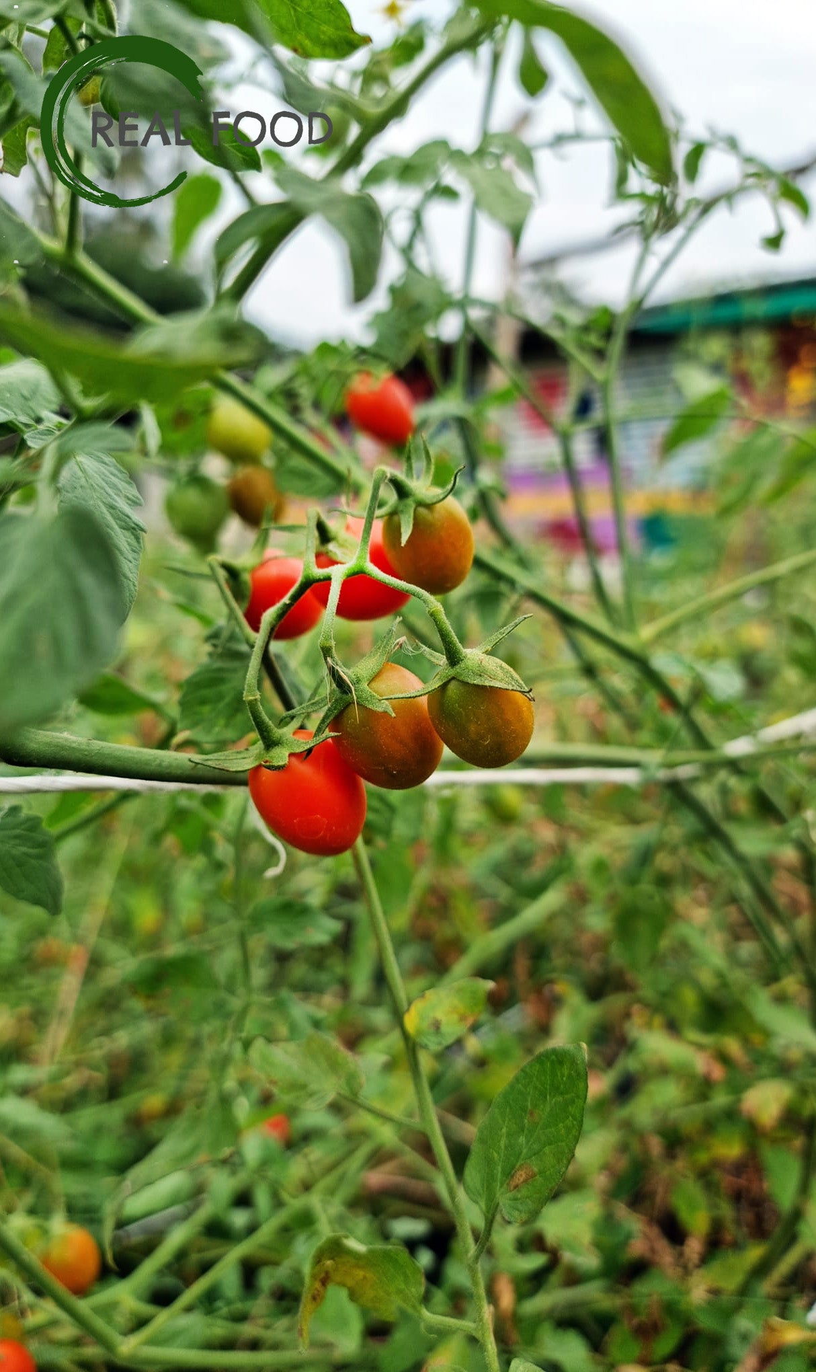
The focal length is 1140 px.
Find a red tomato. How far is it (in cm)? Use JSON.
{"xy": [312, 800], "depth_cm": 27.7}
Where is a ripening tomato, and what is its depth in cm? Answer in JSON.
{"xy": [390, 734], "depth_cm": 26.4}
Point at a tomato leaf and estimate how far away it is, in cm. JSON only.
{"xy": [528, 1135], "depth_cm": 28.0}
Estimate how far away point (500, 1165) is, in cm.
28.5
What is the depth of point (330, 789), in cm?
28.0
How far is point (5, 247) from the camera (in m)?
0.255
